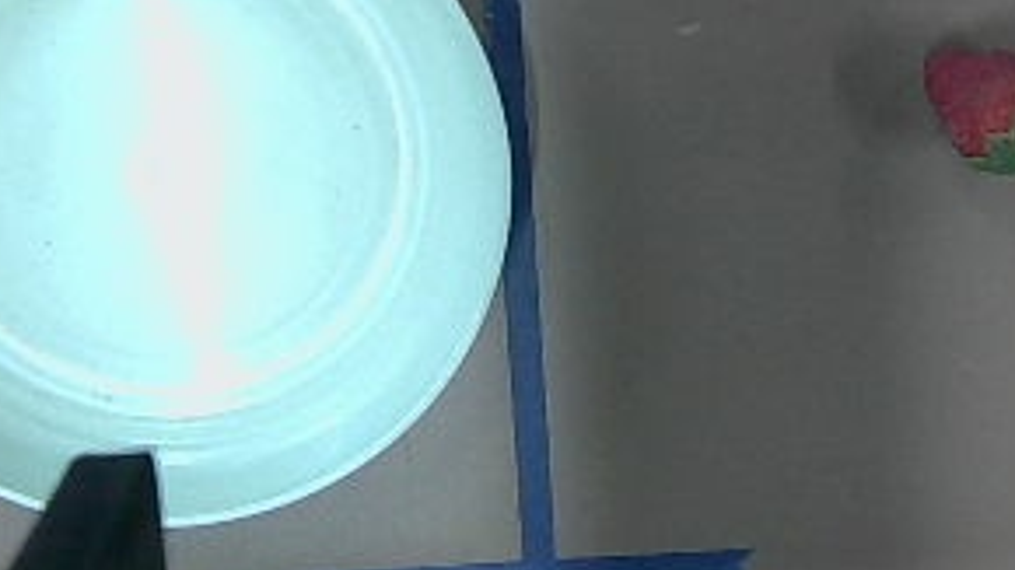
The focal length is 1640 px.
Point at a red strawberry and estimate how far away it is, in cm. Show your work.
Position in the image: (999, 103)
Opposite edges: (995, 50), (995, 169)
Span in the image = 169 − 50 = 119 px
Actual span ≈ 3.2 cm
Depth = focal length × actual span / span in the image = 1640 × 3.2 / 119 = 44.1 cm
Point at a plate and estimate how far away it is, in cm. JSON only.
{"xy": [134, 162], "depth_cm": 45.0}
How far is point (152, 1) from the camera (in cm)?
43.9
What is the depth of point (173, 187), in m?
0.45
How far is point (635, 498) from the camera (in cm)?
48.3
